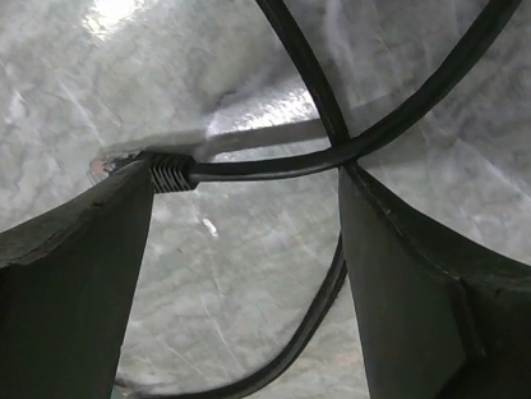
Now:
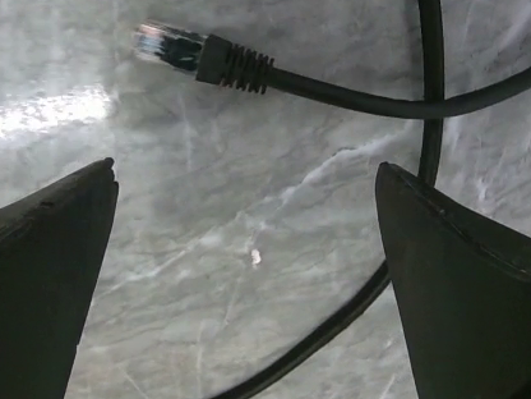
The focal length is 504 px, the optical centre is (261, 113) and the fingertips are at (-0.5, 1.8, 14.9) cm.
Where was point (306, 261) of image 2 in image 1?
[261, 225]
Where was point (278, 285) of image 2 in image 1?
[249, 254]
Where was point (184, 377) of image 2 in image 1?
[218, 351]
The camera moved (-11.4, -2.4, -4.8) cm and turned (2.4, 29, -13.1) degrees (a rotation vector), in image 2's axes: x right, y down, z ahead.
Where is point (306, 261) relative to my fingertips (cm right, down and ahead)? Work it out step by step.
Same point in image 1: (261, 225)
Lens distortion: small
With the camera's turn undone = (261, 225) rotated by (-2.4, -29, 13.1) degrees = (-53, 231)
Shift in x = -53 - 306 = -359 px
Pixels from centre = -53 - 261 = -314 px
Depth = (focal length * move right - pixels from centre * move ahead) / shift = (504 * (-11.4) - (-314) * (-4.8)) / (-359) = (-5745.6 - 1507.2) / (-359) = -7252.8 / (-359) = 20.2 cm
Right of the camera = (x - centre x) * depth / focal length = (306 - 261) * 20.2 / 504 = 1.8 cm
Down from the camera = (y - centre y) * depth / focal length = (261 - 113) * 20.2 / 504 = 5.9 cm
Offset = (right, down, depth) - fingertips = (1.8, 5.9, 20.2) - (-0.5, 1.8, 14.9) = (2.3, 4.1, 5.3) cm
Between the fingers? no
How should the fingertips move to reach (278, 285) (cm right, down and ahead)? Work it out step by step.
Same point in image 1: (249, 254)
Lens distortion: small
With the camera's turn undone = (249, 254) rotated by (-2.4, -29, 13.1) degrees = (-78, 264)
Shift in x = -78 - 278 = -356 px
Pixels from centre = -78 - 261 = -339 px
Depth = (focal length * move right - pixels from centre * move ahead) / shift = (504 * (-11.4) - (-339) * (-4.8)) / (-356) = (-5745.6 - 1627.2) / (-356) = -7372.8 / (-356) = 20.7 cm
Right of the camera = (x - centre x) * depth / focal length = (278 - 261) * 20.7 / 504 = 0.7 cm
Down from the camera = (y - centre y) * depth / focal length = (285 - 113) * 20.7 / 504 = 7.1 cm
Offset = (right, down, depth) - fingertips = (0.7, 7.1, 20.7) - (-0.5, 1.8, 14.9) = (1.2, 5.3, 5.8) cm
Between the fingers? no
